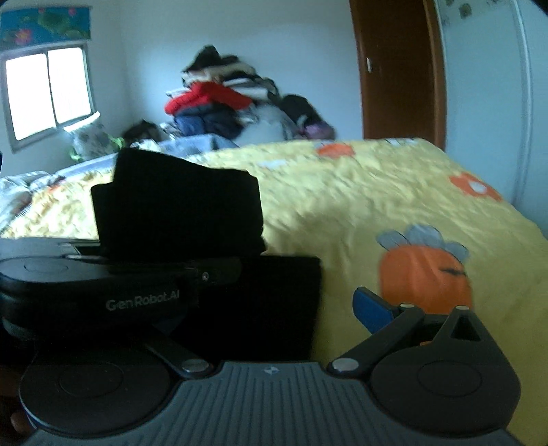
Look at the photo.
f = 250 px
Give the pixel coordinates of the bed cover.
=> <343, 206>
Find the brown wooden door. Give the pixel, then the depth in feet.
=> <397, 68>, 5.5 feet
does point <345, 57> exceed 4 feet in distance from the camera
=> Yep.
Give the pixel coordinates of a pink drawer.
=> I don't see any pink drawer in this image.
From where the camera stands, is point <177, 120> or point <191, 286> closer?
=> Point <191, 286>.
